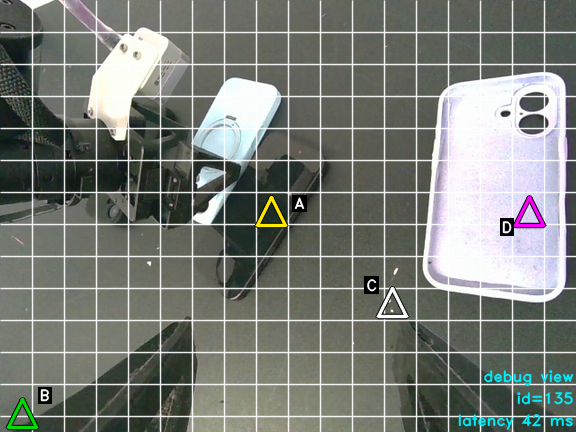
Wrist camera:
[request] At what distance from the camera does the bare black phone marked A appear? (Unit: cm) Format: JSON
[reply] {"result_cm": 30.5}
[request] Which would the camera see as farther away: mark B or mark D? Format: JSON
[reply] {"result": "mark B"}
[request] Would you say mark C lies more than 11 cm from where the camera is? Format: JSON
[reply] {"result": true}
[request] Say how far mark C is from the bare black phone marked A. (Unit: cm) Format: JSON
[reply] {"result_cm": 12.4}
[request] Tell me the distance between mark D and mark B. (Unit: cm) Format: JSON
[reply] {"result_cm": 52.4}
